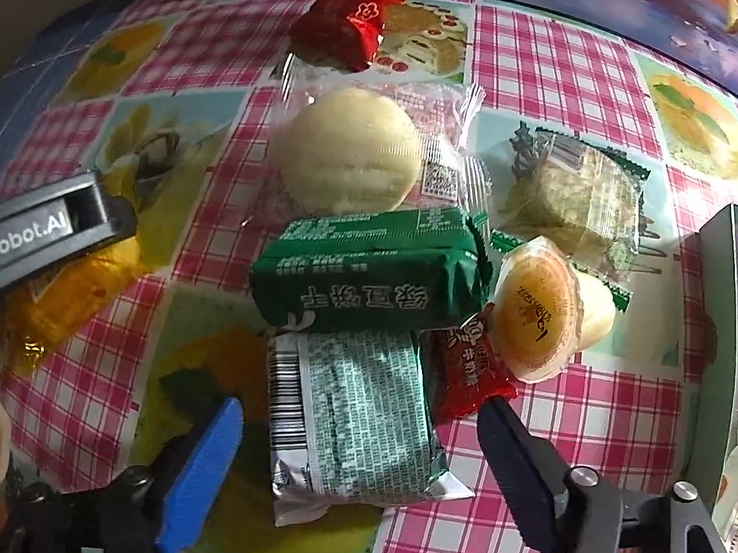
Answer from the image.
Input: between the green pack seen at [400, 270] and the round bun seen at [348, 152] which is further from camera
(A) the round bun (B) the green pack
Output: A
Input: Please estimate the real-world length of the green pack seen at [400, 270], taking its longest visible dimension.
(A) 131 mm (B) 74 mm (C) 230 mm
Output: B
